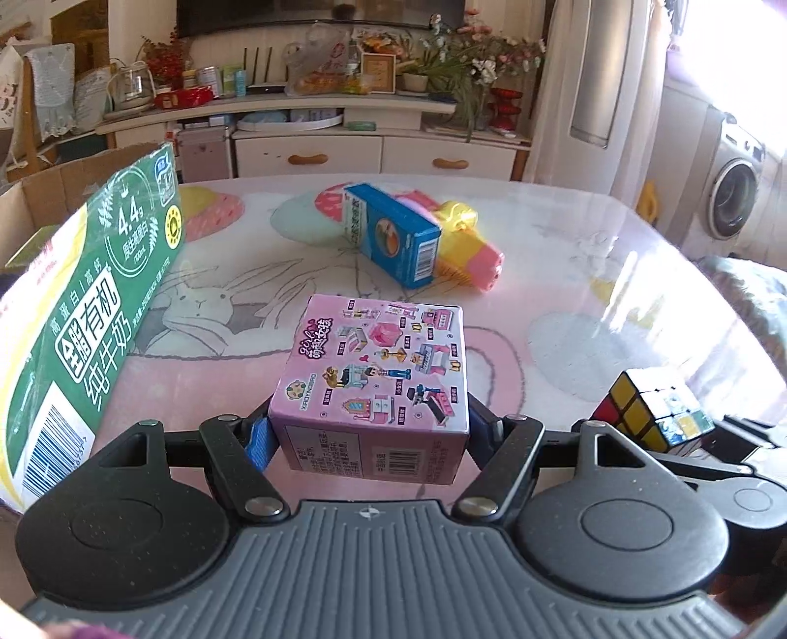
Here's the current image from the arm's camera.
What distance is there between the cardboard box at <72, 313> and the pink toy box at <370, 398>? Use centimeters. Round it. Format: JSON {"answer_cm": 16}
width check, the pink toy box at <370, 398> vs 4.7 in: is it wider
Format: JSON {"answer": false}
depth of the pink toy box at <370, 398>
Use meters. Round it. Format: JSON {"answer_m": 0.11}
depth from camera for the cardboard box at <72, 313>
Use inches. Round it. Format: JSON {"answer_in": 5}
